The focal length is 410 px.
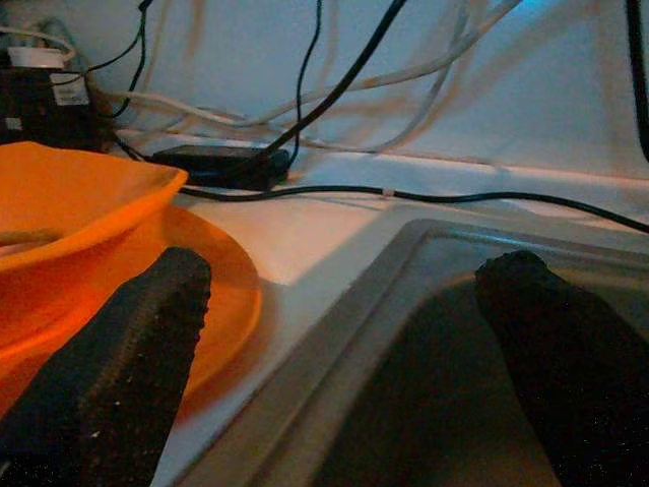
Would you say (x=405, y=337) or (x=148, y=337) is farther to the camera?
(x=405, y=337)

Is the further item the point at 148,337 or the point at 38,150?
the point at 38,150

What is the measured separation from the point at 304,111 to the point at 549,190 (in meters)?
0.221

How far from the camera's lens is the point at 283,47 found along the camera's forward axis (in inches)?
14.55

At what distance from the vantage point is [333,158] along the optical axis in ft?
1.306

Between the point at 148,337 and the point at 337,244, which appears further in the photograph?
the point at 337,244

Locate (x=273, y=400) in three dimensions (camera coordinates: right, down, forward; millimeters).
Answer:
(-19, 57, 151)

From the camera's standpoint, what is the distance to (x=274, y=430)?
13.9cm

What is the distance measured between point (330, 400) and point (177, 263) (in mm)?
94

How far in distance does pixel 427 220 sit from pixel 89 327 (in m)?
0.284

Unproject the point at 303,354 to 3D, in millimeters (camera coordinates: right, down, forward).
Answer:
(-9, 47, 176)

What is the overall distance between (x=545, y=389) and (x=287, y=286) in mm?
166

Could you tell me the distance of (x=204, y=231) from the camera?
0.834 feet

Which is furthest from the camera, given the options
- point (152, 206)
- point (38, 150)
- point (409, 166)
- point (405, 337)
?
point (409, 166)

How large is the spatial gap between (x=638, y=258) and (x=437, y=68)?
0.181m

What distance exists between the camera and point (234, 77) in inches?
16.11

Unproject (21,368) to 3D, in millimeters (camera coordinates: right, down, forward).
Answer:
(-119, 49, 160)

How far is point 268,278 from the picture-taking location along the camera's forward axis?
9.37 inches

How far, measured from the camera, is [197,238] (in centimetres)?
24.8

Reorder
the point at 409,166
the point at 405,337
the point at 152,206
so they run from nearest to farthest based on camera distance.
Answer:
the point at 152,206 → the point at 405,337 → the point at 409,166

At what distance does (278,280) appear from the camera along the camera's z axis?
0.236 meters

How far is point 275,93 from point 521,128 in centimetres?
22.3

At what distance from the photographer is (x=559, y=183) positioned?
0.324 metres
